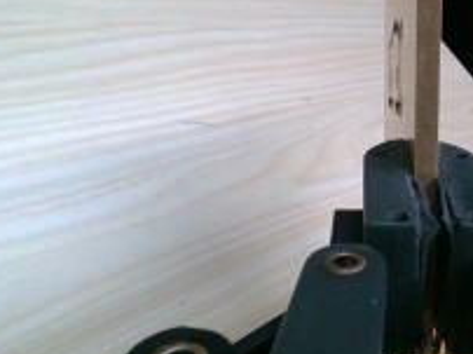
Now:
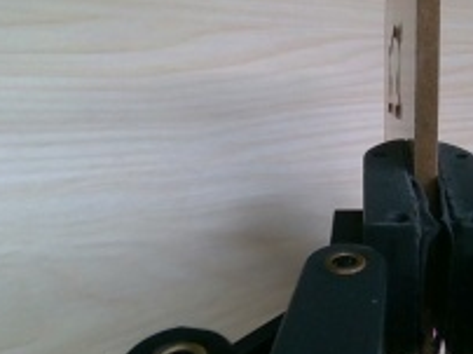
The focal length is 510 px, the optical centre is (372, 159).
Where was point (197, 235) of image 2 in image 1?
out of view
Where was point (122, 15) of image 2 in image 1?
out of view
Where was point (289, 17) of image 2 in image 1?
out of view
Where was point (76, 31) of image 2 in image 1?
out of view
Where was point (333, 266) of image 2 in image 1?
on the gripper
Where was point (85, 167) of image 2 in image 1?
out of view
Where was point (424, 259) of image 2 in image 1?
on the gripper
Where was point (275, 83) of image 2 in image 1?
out of view
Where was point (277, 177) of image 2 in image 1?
out of view
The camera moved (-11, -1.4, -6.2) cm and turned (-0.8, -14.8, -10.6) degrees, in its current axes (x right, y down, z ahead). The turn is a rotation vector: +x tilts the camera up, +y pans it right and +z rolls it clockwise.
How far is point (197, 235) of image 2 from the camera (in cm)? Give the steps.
Same point in image 1: out of view, so can't triangulate
Depth by eye: about 21.7 cm
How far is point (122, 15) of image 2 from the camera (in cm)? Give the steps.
Same point in image 1: out of view, so can't triangulate
Depth by eye: about 25.3 cm
